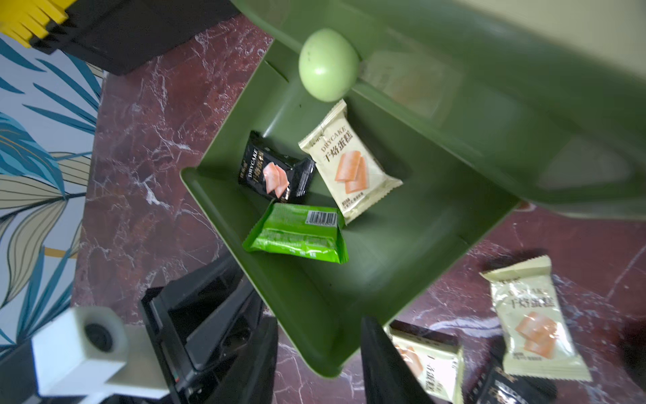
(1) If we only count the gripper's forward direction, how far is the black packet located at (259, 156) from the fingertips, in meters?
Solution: 0.15 meters in the pointing direction.
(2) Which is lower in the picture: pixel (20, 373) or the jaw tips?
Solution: Pixel (20, 373) is lower in the picture.
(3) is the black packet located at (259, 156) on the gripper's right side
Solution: no
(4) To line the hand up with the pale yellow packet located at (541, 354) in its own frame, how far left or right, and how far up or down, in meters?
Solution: The gripper should go 0.19 meters to the right and 0.11 meters down.
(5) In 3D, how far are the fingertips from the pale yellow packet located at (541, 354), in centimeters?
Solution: I estimate 22 centimeters.
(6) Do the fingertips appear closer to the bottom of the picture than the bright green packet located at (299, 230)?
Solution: Yes.
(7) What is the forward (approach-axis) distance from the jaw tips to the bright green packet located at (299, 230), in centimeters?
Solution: About 8 centimeters.
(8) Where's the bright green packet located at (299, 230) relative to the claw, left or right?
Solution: left
